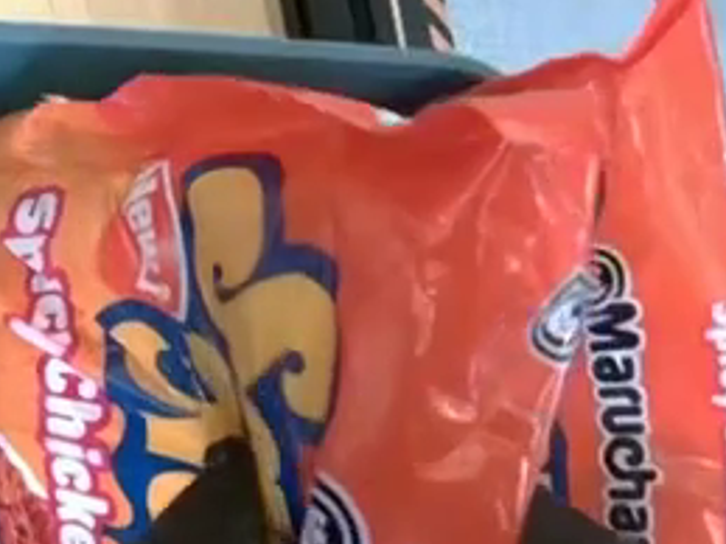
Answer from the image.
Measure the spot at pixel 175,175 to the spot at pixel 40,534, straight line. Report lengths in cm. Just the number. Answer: 6
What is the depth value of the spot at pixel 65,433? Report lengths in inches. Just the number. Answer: 5
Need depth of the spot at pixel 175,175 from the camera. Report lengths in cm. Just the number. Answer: 10
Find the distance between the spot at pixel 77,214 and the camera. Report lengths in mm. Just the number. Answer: 112
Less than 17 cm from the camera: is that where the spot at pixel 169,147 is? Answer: yes
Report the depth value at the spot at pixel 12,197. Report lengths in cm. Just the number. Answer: 12
